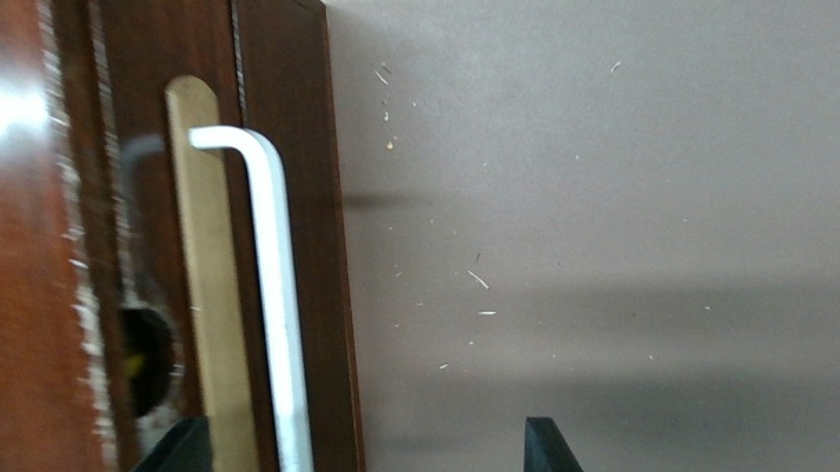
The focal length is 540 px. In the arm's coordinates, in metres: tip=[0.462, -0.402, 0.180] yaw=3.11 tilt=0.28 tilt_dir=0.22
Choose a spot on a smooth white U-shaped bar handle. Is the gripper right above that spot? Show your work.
Smooth white U-shaped bar handle: pixel (271, 338)
Where the gripper would land: (465, 284)
Error right in the image ≈ -0.047 m
Error up in the image ≈ 0.019 m, after correcting for the viewing angle (in raw pixels, the point is below the landing spot)
Image right, in the arm's axes = (cos(yaw), sin(yaw)) = (cos(3.11), sin(3.11)) = (-1.000, 0.032)
Image up, in the arm's axes = (-sin(yaw), cos(yaw)) = (-0.032, -1.000)
Move = error right · image right + error up · image up = -0.047 · (-1.000, 0.032) + 0.019 · (-0.032, -1.000) = (0.046, -0.021) m
Target = tip + move = (0.462, -0.402) + (0.046, -0.021) = (0.508, -0.423) m
Distance to move = √(0.046² + (-0.021)²) = 0.051 m
Lined up (within 0.02 m)? 0.051 ≥ 0.02, so no
